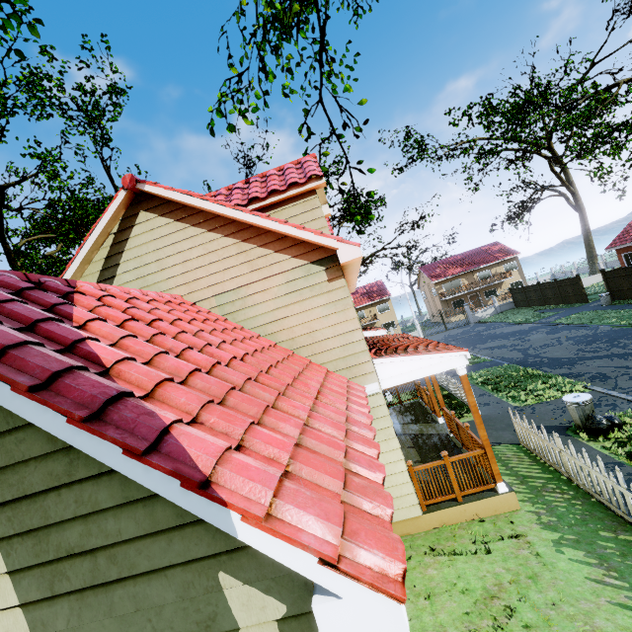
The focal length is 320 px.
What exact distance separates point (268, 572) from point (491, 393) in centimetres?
1429

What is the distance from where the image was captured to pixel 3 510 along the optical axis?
2.36 m

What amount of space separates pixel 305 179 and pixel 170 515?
7.09 m

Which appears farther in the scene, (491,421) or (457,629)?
(491,421)

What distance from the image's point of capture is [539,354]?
1769 cm

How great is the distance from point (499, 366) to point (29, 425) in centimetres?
1975

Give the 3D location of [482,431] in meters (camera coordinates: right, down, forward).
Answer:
(3.59, 2.48, 6.81)

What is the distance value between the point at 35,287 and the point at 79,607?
309cm

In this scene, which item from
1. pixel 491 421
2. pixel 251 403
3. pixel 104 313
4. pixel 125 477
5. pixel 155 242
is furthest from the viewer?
pixel 491 421

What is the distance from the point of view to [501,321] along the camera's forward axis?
32.8m

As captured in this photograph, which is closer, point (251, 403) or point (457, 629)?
point (251, 403)

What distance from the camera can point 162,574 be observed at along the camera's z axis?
7.31 feet

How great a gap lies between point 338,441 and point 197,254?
5877 mm

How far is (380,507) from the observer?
245cm

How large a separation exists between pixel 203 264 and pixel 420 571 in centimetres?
767

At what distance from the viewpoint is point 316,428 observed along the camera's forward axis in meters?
3.56

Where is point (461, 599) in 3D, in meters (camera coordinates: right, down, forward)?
(2.36, 4.59, 5.11)

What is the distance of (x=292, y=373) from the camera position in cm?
527

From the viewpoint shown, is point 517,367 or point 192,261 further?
point 517,367

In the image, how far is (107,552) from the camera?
2.27 meters

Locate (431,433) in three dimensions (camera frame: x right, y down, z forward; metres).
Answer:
(3.89, 3.96, 10.70)

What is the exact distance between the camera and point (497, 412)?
38.7 ft

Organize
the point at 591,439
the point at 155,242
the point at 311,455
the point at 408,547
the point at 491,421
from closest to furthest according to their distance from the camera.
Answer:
1. the point at 311,455
2. the point at 408,547
3. the point at 155,242
4. the point at 591,439
5. the point at 491,421
